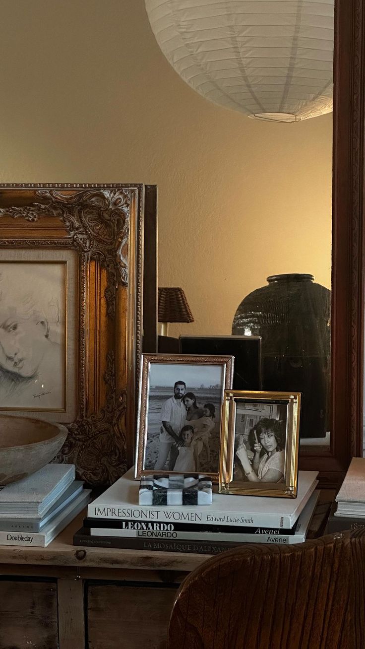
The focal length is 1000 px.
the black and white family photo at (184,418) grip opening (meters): 0.1
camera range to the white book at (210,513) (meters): 1.3
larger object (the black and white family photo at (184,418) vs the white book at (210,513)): white book
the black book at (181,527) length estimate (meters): 0.3
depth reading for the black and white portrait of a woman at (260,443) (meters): 1.4
